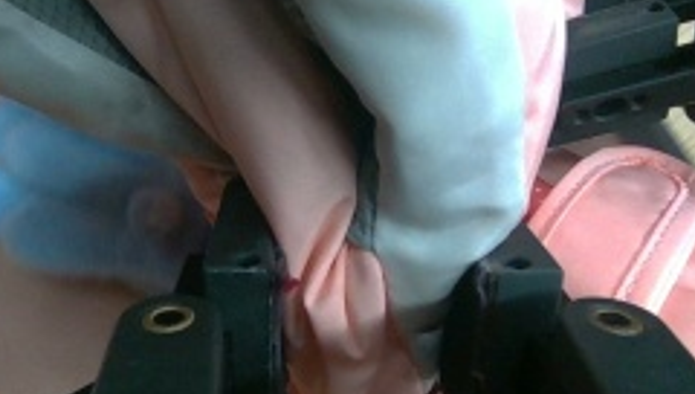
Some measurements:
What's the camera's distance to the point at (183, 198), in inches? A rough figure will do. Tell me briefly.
In camera coordinates, the point at (183, 198) has a depth of 7in.
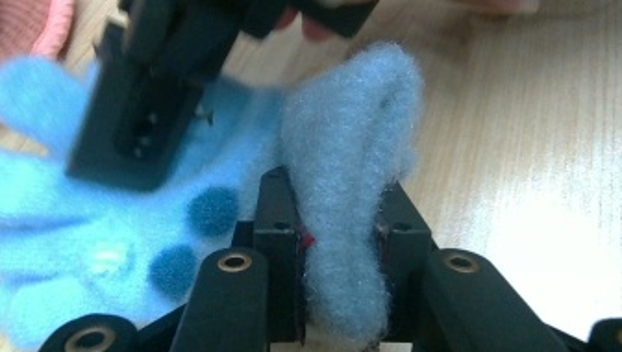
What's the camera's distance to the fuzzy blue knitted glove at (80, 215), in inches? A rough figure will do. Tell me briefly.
In camera coordinates, the fuzzy blue knitted glove at (80, 215) has a depth of 4in.
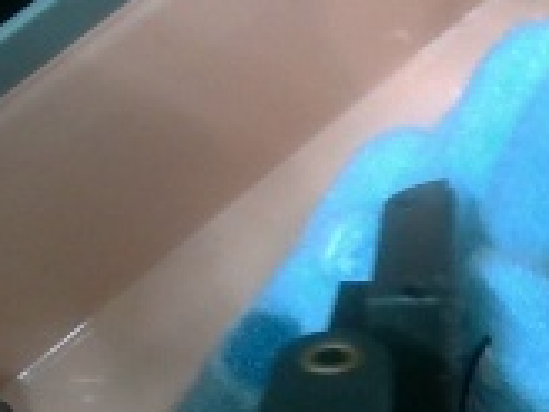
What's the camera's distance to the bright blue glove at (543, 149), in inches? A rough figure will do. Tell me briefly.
In camera coordinates, the bright blue glove at (543, 149) has a depth of 4in.
